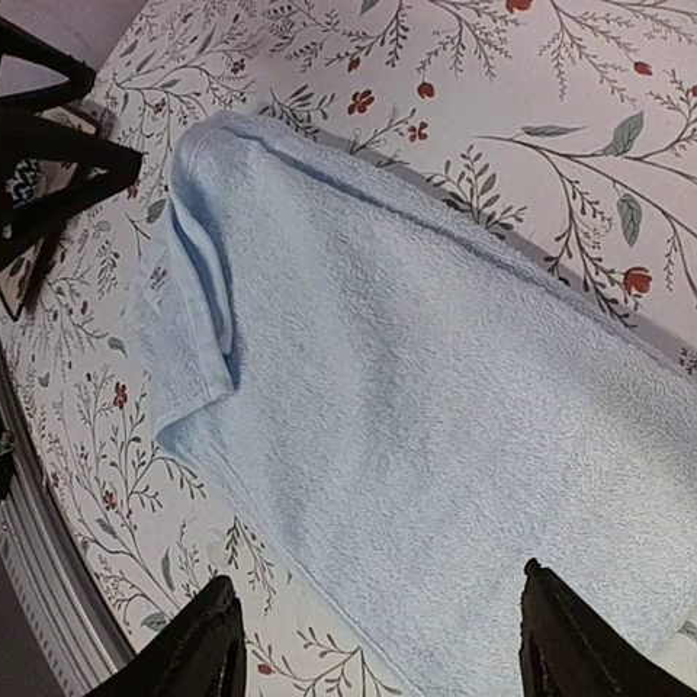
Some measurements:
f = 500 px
Judging by the photo, is the flowered cover located at column 645, row 144 more to the left or more to the right than the light blue terry towel located at column 423, row 417?
[A] left
[B] right
B
Should the flowered cover located at column 645, row 144 go down or up in the frame in order to reach the light blue terry towel located at column 423, row 417?
[A] down
[B] up
A
